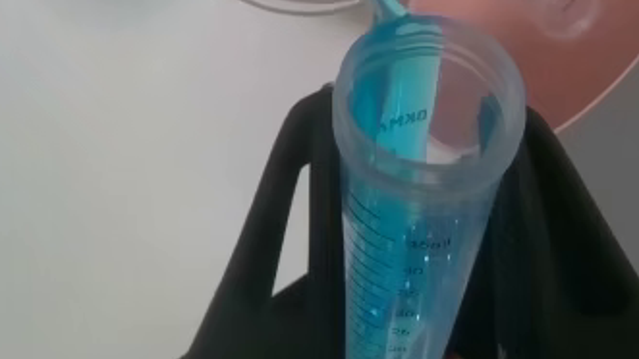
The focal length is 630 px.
Operator: Is pixel [547, 53] at less than 0.5 m from the camera?
Robot: yes
Operator: Which lies at a shorter distance from the camera: the tube @ [414, 213] or pixel [190, 240]? Answer in a sentence.
Robot: Of the tube @ [414, 213] and pixel [190, 240], the one in front from the camera's view is the tube @ [414, 213].
Operator: Where along the depth axis is pixel [628, 346], counting from the camera, in meters? Roughly is fine. Answer in a sentence.
Robot: By my estimate, pixel [628, 346] is 0.07 m from the camera.
Operator: What's the camera depth reading for pixel [562, 217], in meters? Roughly is fine. Answer in a sentence.
Robot: By my estimate, pixel [562, 217] is 0.09 m from the camera.
